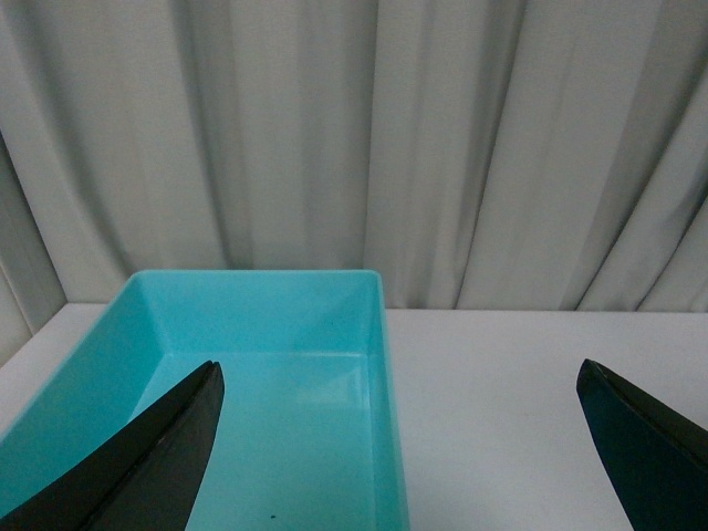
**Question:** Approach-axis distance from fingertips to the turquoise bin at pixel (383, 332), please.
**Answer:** 7.9in

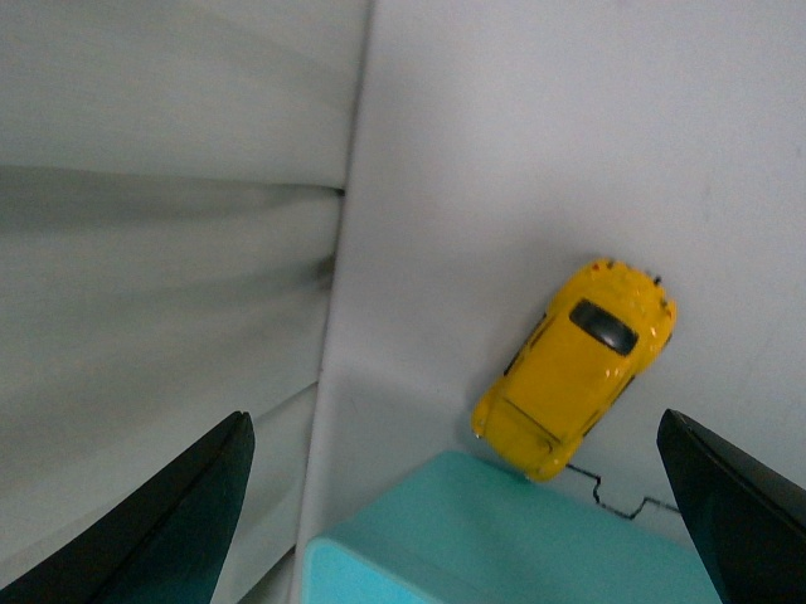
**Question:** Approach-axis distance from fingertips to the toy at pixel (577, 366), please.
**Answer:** 3.1in

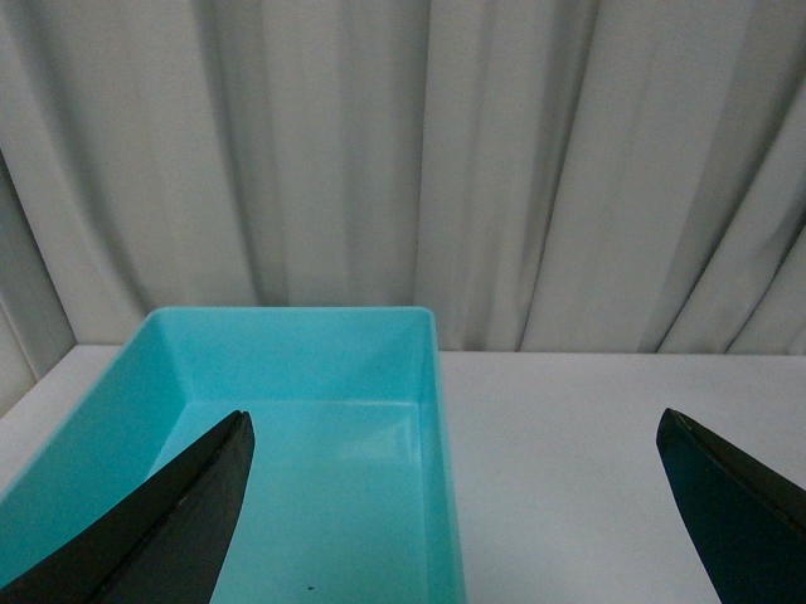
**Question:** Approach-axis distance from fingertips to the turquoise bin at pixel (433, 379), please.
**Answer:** 8.2in

